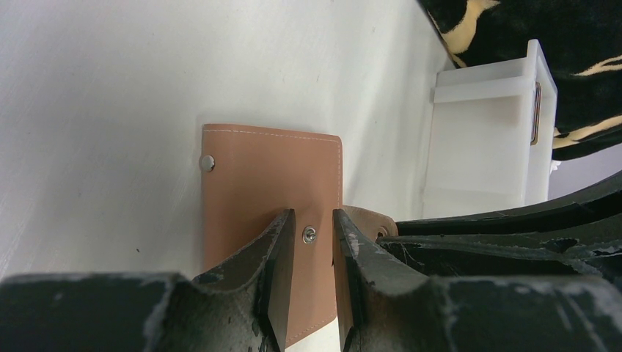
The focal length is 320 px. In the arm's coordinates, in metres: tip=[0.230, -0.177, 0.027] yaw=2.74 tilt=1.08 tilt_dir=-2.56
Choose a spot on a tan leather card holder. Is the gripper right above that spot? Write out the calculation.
Tan leather card holder: pixel (275, 172)
Spot straight below the gripper: (298, 214)
Offset right in the picture ≈ -0.014 m
Offset up in the picture ≈ 0.021 m
Picture right, in the arm's axes = (cos(yaw), sin(yaw)) = (cos(2.74), sin(2.74)) = (-0.920, 0.391)
Picture up, in the arm's axes = (-sin(yaw), cos(yaw)) = (-0.391, -0.920)
Move = offset right × picture right + offset up × picture up = -0.014 × (-0.920, 0.391) + 0.021 × (-0.391, -0.920) = (0.005, -0.025) m
New position = tip + move = (0.230, -0.177) + (0.005, -0.025) = (0.235, -0.202) m
Distance to move = √(0.005² + (-0.025)²) = 0.025 m
Lined up (within 0.02 m)? 0.025 ≥ 0.02, so no
